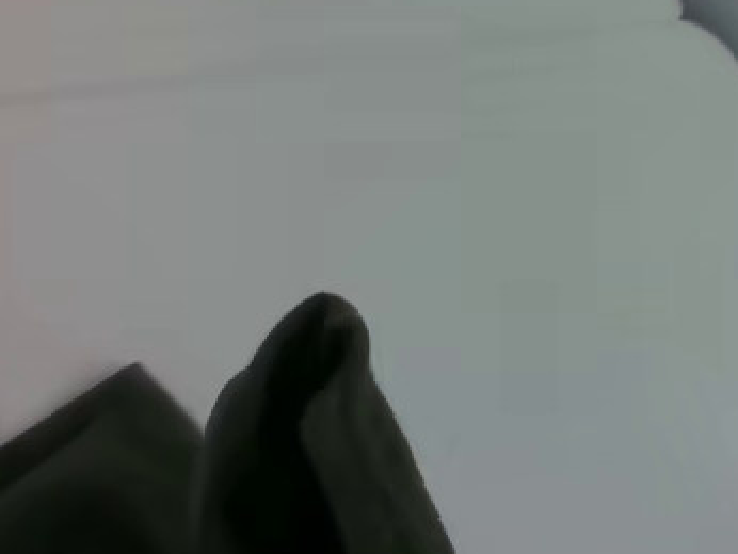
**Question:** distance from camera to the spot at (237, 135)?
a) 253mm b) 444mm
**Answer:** b) 444mm

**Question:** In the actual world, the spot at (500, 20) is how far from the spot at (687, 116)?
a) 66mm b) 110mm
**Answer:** b) 110mm

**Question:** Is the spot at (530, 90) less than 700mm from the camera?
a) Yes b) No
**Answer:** a) Yes

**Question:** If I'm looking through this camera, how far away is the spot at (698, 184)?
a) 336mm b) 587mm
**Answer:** b) 587mm

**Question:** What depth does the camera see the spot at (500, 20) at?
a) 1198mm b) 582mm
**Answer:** b) 582mm

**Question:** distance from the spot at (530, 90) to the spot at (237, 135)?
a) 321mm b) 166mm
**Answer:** b) 166mm

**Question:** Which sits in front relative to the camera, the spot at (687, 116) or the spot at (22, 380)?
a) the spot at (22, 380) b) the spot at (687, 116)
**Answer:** a) the spot at (22, 380)

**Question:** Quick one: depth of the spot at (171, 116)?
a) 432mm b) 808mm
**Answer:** a) 432mm

